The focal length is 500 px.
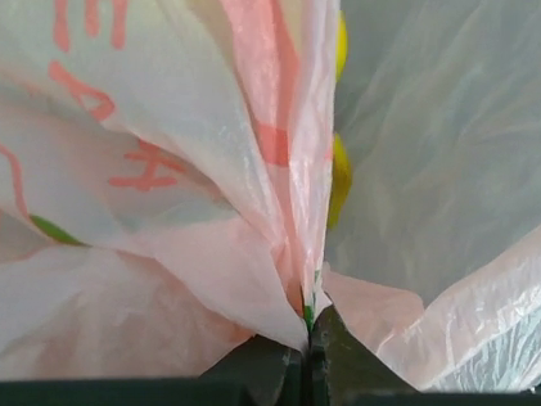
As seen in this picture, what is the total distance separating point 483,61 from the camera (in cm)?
26.9

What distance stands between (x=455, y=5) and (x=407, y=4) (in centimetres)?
2.6

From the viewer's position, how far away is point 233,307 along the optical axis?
0.098 meters

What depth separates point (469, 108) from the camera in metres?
0.267

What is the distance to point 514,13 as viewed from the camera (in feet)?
0.878

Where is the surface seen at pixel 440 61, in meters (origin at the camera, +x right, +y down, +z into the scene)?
(0.093, -0.078, 0.272)

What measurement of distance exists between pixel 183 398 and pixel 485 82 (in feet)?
0.909

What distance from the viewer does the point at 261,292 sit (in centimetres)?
9.9

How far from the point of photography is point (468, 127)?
0.265 metres

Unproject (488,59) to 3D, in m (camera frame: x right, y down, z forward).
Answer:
(0.119, -0.078, 0.269)

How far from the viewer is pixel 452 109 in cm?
26.7

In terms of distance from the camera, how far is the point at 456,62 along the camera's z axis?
0.271 m
